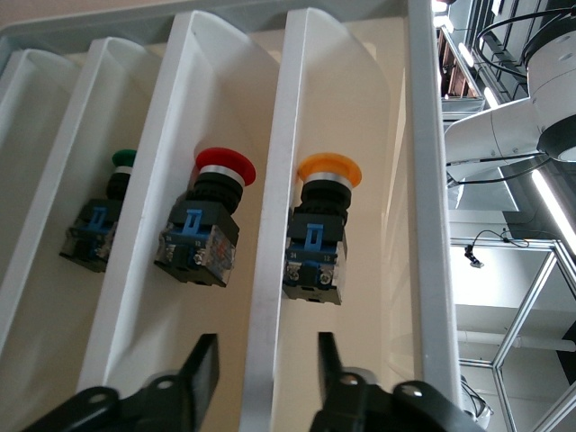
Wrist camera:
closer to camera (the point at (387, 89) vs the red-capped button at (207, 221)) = red-capped button at (207, 221)
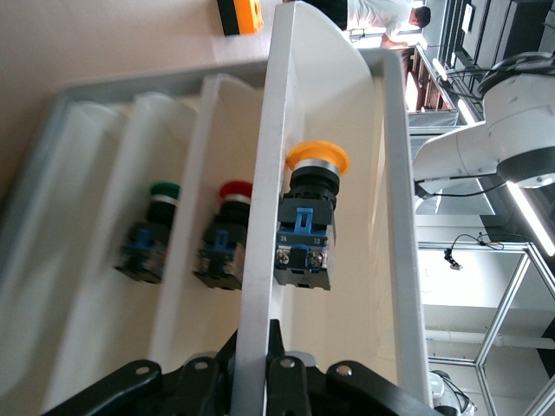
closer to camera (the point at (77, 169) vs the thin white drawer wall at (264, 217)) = thin white drawer wall at (264, 217)
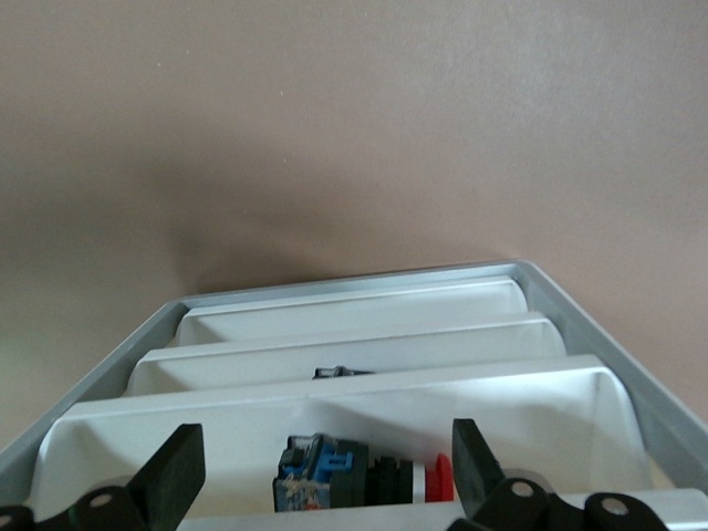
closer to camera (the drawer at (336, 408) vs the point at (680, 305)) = drawer at (336, 408)
